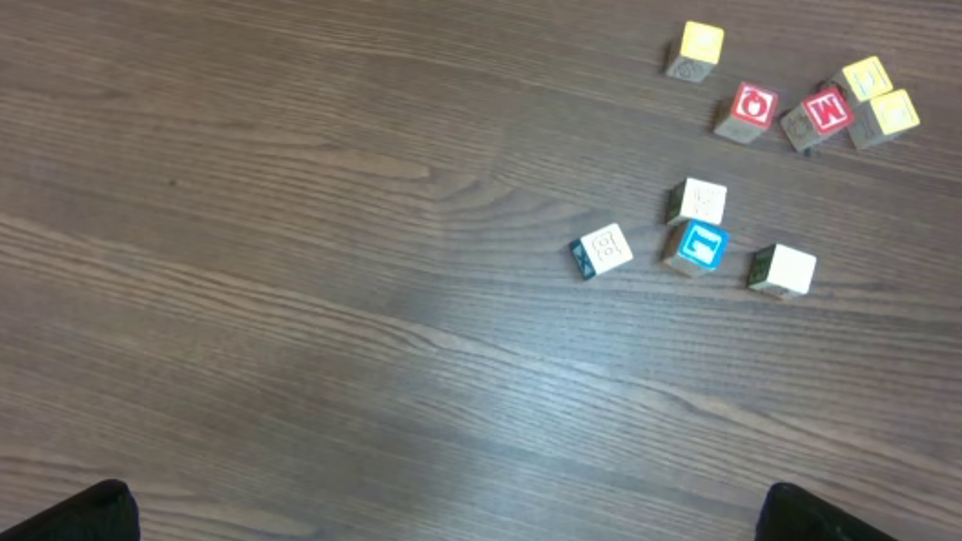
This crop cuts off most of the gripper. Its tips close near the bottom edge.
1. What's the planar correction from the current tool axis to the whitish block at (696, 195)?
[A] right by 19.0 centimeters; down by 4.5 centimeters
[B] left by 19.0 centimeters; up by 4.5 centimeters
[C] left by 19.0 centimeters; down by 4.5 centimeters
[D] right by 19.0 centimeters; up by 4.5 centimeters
[A]
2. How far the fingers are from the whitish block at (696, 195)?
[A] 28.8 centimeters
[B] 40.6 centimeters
[B]
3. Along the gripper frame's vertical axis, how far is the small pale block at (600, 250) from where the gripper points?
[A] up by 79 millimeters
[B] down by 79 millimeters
[B]
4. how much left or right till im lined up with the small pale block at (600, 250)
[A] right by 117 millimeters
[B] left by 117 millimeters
[A]
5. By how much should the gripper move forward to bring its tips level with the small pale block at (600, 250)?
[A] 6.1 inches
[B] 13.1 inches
[B]
